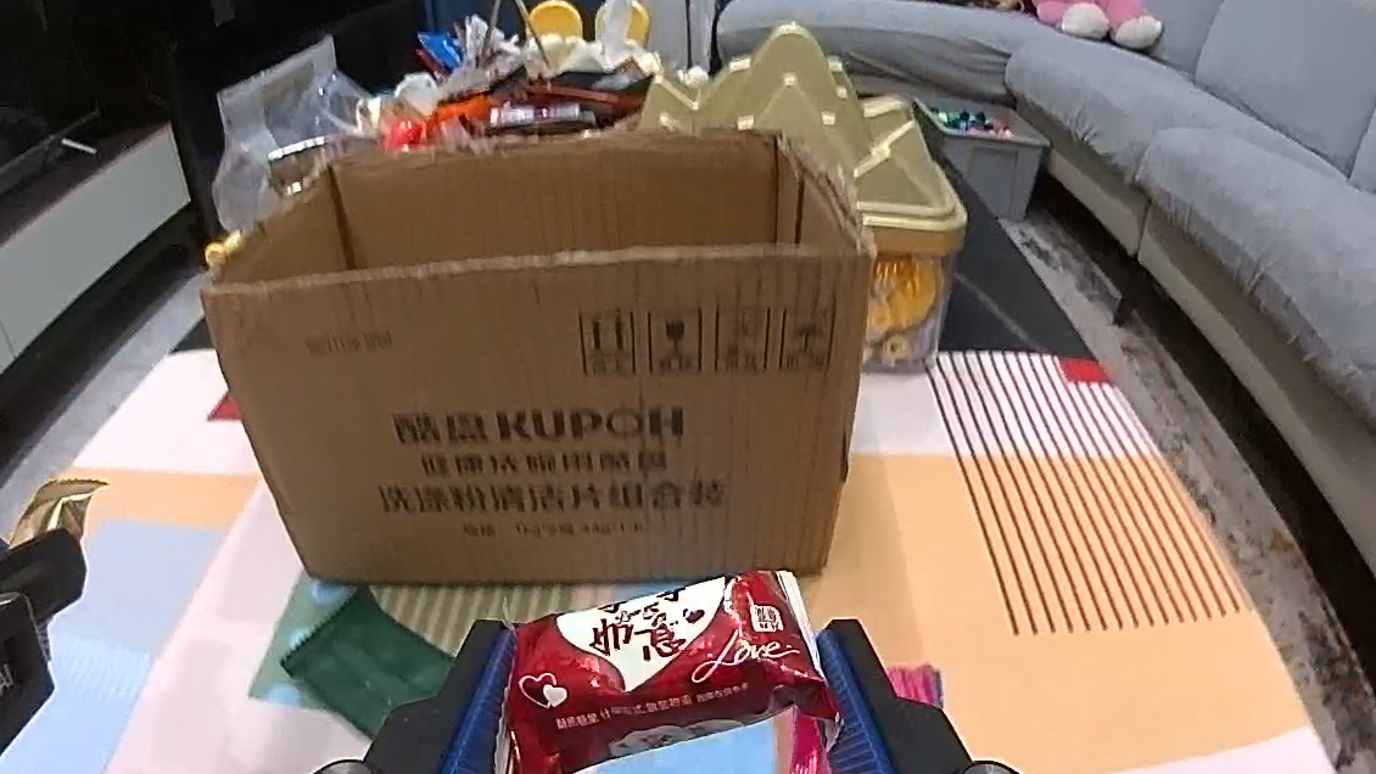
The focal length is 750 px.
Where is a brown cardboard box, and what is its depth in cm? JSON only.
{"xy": [542, 358], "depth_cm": 24.2}
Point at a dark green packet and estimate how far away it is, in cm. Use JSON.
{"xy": [359, 660], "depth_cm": 27.6}
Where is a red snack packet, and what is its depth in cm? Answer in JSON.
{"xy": [717, 654], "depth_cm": 10.3}
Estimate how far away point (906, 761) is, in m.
0.08
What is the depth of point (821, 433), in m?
0.27
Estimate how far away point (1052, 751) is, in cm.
24.4
